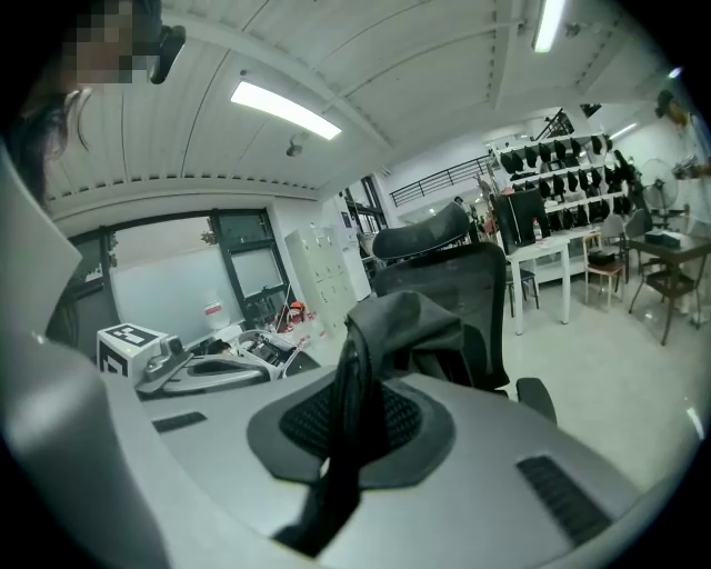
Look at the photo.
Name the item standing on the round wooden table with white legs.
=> The white-legged table is rectangular, not round; a bottle stands on it
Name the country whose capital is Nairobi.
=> Kenya
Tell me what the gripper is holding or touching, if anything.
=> A piece of dark, flexible material
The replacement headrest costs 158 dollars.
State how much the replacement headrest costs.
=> 158 dollars
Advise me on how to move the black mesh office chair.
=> Hold it by the sturdy frame of the backrest and push it slowly, keeping clear of nearby furniture.
How far is the spot at pixel (280, 207) from where the picture was taken?
=> 2.7m.
